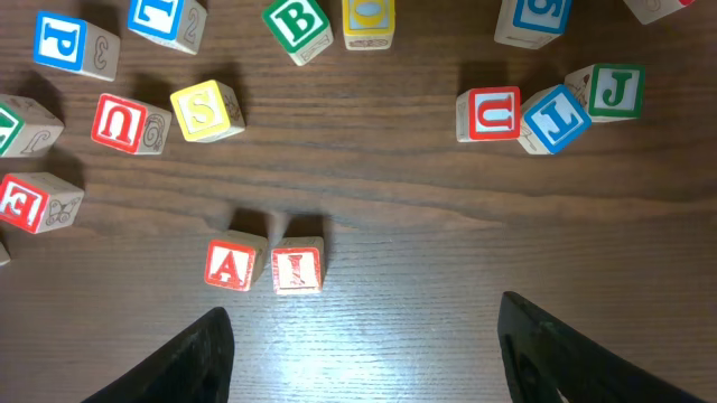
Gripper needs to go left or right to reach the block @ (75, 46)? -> left
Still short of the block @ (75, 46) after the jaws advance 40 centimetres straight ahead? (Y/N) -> N.
